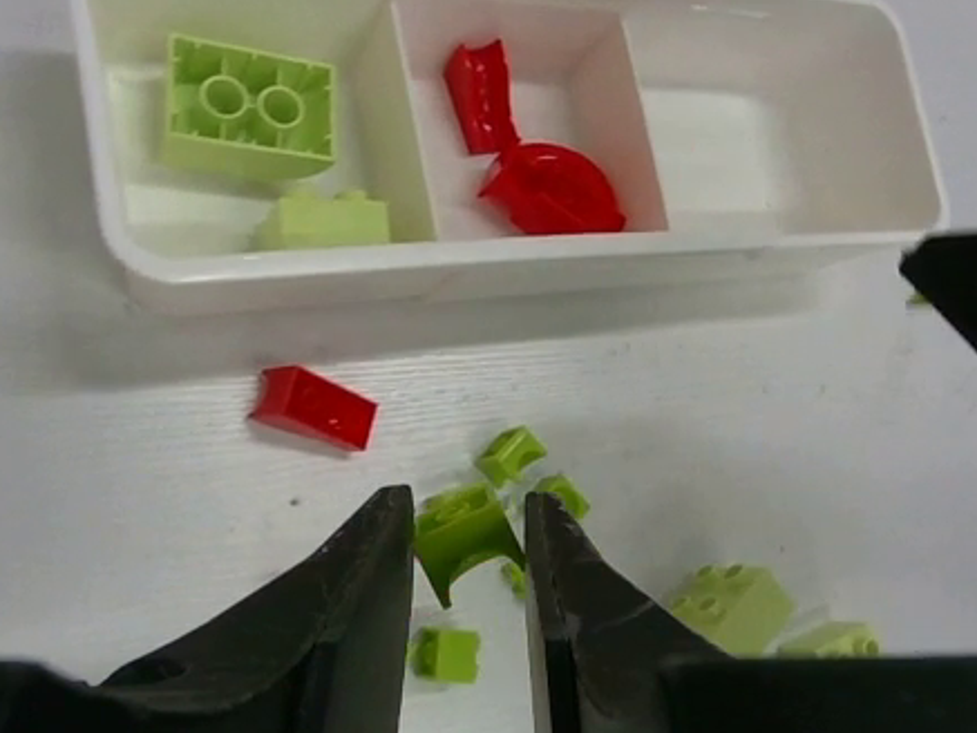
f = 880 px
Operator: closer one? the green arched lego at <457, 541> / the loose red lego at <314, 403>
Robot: green arched lego
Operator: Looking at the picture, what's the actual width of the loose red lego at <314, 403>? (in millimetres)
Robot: 19
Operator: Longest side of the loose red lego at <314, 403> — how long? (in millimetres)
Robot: 36
